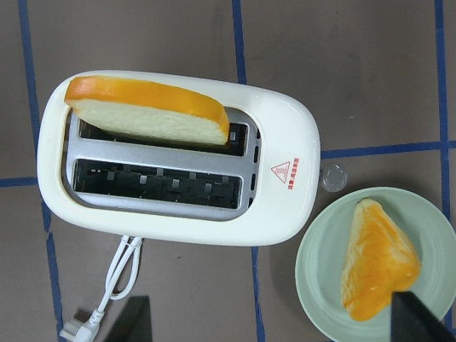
fingertip advance needed to reach the toaster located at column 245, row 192: 15.7 cm.
sideways alignment to the toaster: 0.7 cm left.
hand-cam up/down offset from the gripper axis to the toaster: 1.4 cm up.
